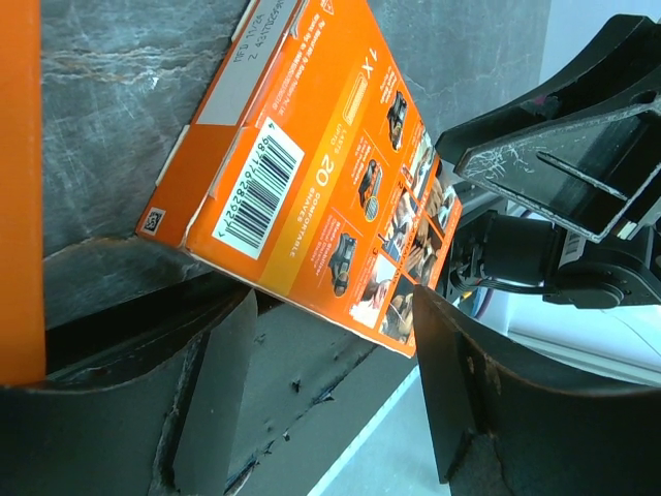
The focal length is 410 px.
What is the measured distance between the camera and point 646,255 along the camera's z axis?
11.91 inches

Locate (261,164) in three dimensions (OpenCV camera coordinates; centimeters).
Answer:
(-2.0, -2.3, 10.9)

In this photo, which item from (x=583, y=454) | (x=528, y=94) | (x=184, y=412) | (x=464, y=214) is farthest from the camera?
(x=464, y=214)

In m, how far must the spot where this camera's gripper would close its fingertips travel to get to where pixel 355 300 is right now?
0.02

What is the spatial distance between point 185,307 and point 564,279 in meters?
0.31

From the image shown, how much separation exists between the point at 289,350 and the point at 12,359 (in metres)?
0.12

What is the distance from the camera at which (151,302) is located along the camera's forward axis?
11.7 cm

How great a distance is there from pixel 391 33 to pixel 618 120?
0.368ft

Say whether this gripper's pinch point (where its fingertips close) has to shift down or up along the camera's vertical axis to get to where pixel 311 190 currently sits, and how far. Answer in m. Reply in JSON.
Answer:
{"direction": "up", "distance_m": 0.037}

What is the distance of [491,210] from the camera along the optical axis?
0.39 m

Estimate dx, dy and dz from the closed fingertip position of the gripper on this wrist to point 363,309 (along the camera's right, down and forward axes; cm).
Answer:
(1.3, 0.6, 2.0)

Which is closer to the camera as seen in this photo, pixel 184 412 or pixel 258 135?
pixel 184 412

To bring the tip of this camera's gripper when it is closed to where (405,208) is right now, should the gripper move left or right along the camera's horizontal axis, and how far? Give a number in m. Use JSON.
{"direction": "right", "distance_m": 0.033}

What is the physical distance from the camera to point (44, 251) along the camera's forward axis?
0.299ft

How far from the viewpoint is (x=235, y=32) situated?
122mm

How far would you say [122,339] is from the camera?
11.2 centimetres

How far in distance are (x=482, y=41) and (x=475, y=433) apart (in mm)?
329

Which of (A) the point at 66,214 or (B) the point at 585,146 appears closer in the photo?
(A) the point at 66,214

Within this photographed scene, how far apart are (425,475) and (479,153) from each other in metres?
0.36

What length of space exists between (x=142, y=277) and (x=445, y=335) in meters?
0.08

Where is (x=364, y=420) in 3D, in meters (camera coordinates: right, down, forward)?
(0.017, 0.106, 0.251)

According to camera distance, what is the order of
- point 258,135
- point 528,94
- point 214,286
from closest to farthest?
point 258,135 < point 214,286 < point 528,94

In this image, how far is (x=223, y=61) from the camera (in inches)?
4.71

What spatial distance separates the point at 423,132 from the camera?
18.7cm

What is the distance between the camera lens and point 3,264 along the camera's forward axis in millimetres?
66

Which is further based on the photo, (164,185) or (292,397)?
(292,397)

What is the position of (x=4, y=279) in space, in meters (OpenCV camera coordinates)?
(-0.055, 0.005, 0.066)
